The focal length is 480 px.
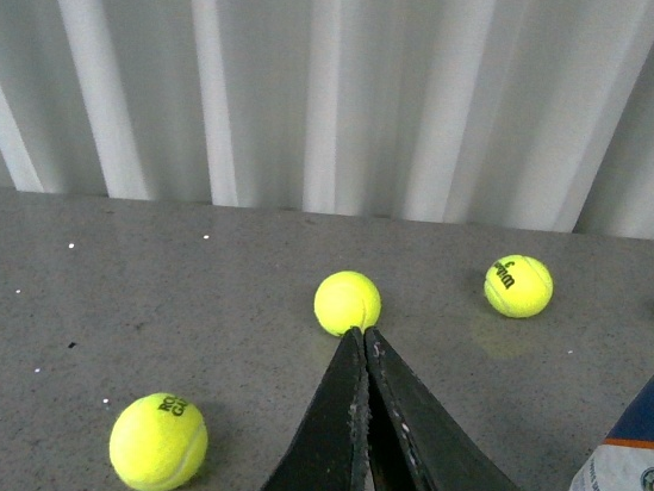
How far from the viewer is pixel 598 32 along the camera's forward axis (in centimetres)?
54.9

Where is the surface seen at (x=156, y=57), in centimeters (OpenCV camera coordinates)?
(-22.0, -24.2, 60.4)

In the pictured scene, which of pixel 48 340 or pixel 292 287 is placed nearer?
pixel 48 340

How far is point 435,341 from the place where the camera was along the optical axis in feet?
1.626

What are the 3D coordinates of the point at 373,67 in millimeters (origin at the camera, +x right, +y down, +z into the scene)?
(57, -219, 587)

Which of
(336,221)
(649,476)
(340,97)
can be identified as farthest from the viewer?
(336,221)

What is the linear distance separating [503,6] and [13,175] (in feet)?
2.308

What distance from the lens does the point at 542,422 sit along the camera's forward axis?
1.386ft

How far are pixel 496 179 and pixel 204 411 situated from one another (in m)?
0.497

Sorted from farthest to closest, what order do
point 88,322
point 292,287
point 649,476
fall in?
point 292,287 > point 88,322 > point 649,476

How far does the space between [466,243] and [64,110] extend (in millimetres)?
594

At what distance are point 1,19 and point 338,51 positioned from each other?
1.359ft

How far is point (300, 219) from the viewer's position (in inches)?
26.81

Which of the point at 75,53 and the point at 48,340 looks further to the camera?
the point at 75,53

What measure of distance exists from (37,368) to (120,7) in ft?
1.369

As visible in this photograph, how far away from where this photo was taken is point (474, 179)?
0.666 m

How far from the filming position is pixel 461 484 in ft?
0.200

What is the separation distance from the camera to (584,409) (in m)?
0.439

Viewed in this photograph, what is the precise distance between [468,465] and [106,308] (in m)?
0.506

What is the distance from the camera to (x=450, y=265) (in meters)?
0.614

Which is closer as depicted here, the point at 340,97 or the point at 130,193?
the point at 340,97

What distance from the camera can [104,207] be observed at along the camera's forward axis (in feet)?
2.203

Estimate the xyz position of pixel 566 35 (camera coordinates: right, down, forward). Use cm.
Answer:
(28.0, -24.6, 56.3)
